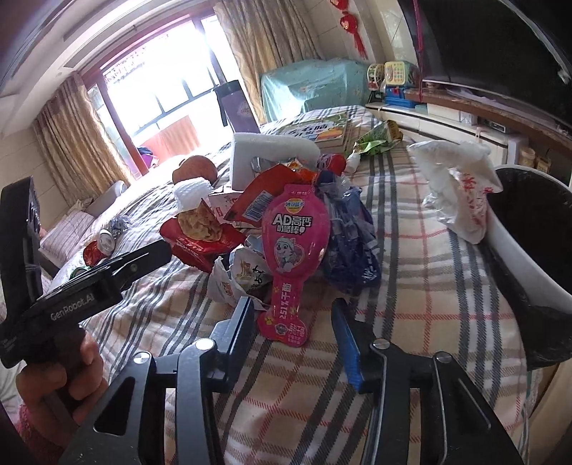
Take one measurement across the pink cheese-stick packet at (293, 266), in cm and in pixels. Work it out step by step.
Actual size ≈ 10.7 cm
Endpoints: (290, 345), (297, 184)
Apparent size = √((297 - 290)² + (345 - 184)²) = 161 px
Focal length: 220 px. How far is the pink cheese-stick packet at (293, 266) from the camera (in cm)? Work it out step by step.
Depth = focal length · actual size / apparent size = 220 · 10.7 / 161 = 14.6 cm
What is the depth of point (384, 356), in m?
0.068
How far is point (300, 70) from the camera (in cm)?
156.6
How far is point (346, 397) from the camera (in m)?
0.102
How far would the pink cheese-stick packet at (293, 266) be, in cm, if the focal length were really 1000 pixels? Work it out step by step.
Depth = focal length · actual size / apparent size = 1000 · 10.7 / 161 = 66.5 cm
